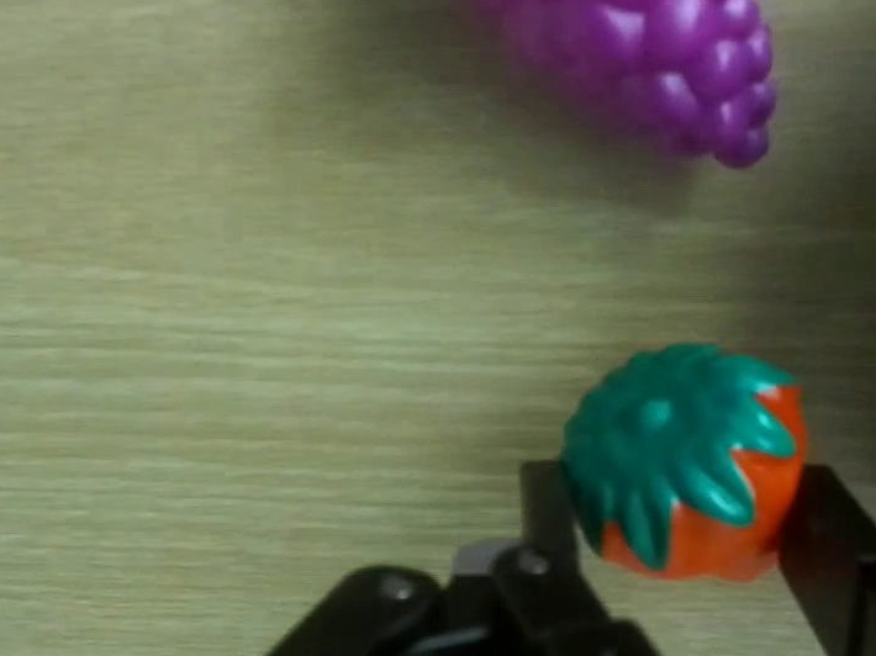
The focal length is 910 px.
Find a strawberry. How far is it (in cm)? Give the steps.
Location: (686, 463)
Edges: (565, 428), (795, 491)
Apparent span = √((795 - 565)² + (491 - 428)²) = 238 px
True span ≈ 4.2 cm
Distance = focal length · true span / apparent span = 910 · 4.2 / 238 = 16.1 cm
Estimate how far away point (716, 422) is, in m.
0.152
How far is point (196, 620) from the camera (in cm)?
24.4
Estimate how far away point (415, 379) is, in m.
0.212
